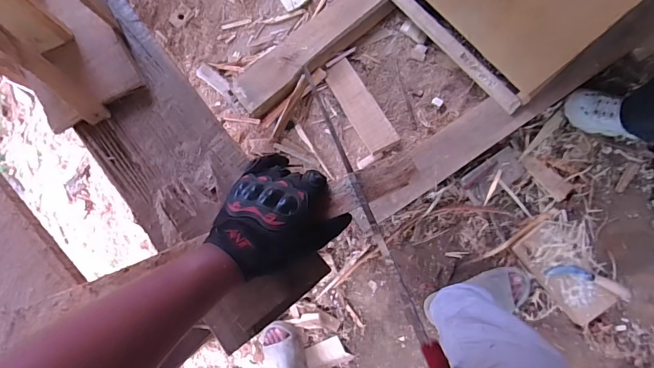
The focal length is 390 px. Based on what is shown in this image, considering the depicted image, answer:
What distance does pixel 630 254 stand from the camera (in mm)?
1114

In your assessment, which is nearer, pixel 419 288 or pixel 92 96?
pixel 92 96

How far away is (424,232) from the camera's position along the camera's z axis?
1152mm

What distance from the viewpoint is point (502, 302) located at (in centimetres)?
106.7

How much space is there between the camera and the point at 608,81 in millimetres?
1198

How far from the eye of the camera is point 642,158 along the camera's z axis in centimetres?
115.2

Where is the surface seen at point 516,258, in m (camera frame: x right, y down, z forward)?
(0.530, 0.210, 1.104)

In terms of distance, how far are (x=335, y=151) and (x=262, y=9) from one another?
522 mm

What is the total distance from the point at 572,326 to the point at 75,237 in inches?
67.11

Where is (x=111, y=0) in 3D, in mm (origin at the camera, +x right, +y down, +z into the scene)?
(-293, -250, 536)

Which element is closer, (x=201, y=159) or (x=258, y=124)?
(x=201, y=159)

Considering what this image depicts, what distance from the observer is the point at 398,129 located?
1201 mm

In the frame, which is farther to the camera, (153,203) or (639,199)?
(639,199)

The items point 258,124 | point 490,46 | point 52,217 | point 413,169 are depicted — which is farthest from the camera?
point 52,217

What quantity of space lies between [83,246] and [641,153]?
1925 mm

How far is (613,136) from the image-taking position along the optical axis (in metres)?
1.152

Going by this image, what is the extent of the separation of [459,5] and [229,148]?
0.825m

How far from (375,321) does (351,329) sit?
84mm

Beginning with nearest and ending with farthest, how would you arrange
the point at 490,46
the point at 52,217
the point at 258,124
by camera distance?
the point at 490,46 < the point at 258,124 < the point at 52,217

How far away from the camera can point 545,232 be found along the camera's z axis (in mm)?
1084

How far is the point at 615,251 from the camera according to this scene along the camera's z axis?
1113 millimetres

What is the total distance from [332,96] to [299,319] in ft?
2.296

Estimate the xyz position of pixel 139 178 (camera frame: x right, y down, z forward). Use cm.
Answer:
(-23.7, -0.7, 49.8)
